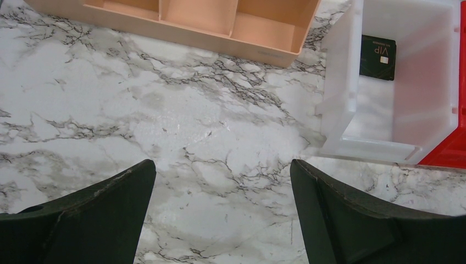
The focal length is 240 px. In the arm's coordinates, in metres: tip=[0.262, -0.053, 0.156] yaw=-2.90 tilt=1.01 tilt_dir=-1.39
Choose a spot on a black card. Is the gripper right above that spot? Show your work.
Black card: at (377, 48)
Spot straight below the gripper: (218, 166)
Error right in the image: about 0.215 m
Error up in the image: about 0.157 m
Image right, in the arm's axes = (cos(yaw), sin(yaw)) = (cos(-2.90), sin(-2.90)) = (-0.971, -0.239)
Image up, in the arm's axes = (-sin(yaw), cos(yaw)) = (0.239, -0.971)
Move = error right * image right + error up * image up = 0.215 * (-0.971, -0.239) + 0.157 * (0.239, -0.971) = (-0.171, -0.204) m
Target = tip + move = (0.262, -0.053) + (-0.171, -0.204) = (0.091, -0.257) m
Distance to move = sqrt((-0.171)^2 + (-0.204)^2) = 0.266 m
Lined up (within 0.02 m)? 0.266 >= 0.02, so no
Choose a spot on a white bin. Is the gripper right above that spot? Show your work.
White bin: at (389, 119)
Spot straight below the gripper: (218, 166)
Error right in the image: about 0.227 m
Error up in the image: about 0.059 m
Image right, in the arm's axes = (cos(yaw), sin(yaw)) = (cos(-2.90), sin(-2.90)) = (-0.971, -0.239)
Image up, in the arm's axes = (-sin(yaw), cos(yaw)) = (0.239, -0.971)
Move = error right * image right + error up * image up = 0.227 * (-0.971, -0.239) + 0.059 * (0.239, -0.971) = (-0.206, -0.112) m
Target = tip + move = (0.262, -0.053) + (-0.206, -0.112) = (0.056, -0.165) m
Distance to move = sqrt((-0.206)^2 + (-0.112)^2) = 0.234 m
Lined up (within 0.02 m)? 0.234 >= 0.02, so no
